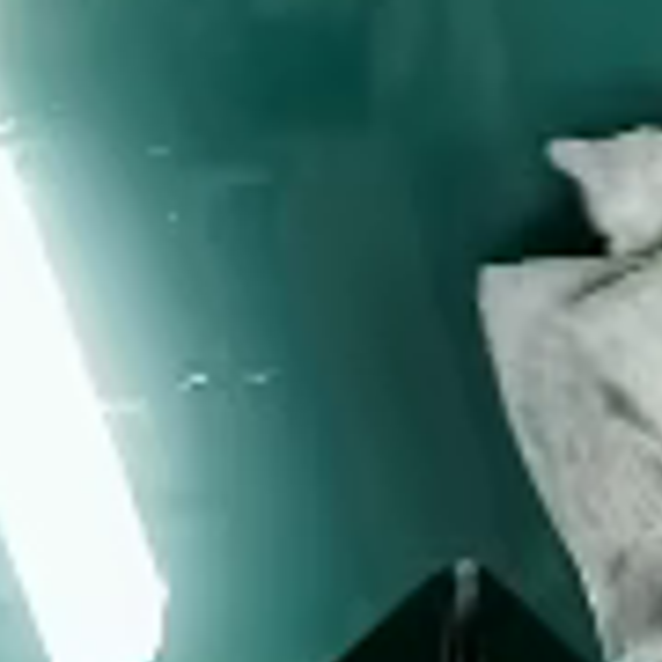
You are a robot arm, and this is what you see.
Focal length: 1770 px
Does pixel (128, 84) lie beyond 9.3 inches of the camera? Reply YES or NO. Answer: YES
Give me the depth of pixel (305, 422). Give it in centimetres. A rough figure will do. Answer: 37
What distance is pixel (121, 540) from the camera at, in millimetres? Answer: 374
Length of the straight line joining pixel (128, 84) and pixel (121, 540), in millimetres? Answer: 96
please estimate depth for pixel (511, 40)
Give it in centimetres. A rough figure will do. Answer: 35
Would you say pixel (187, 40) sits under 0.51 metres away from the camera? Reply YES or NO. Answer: YES
